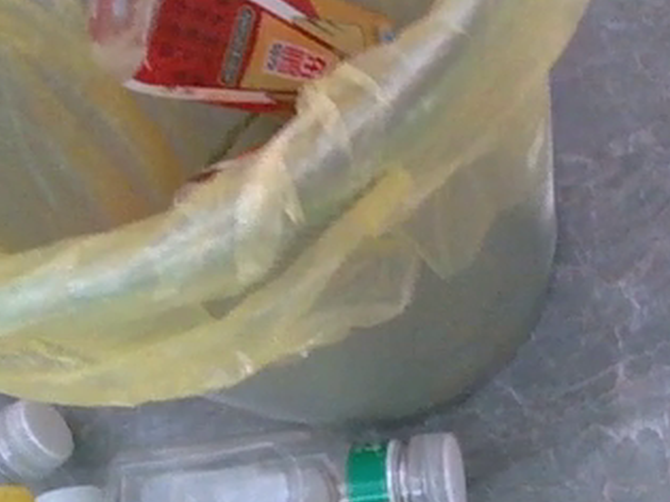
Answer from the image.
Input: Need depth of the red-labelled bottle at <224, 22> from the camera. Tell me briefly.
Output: Around 0.36 meters.
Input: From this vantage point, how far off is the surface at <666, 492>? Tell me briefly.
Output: Around 0.37 meters.
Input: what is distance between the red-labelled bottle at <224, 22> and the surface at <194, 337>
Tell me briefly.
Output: Somewhere around 0.21 meters.
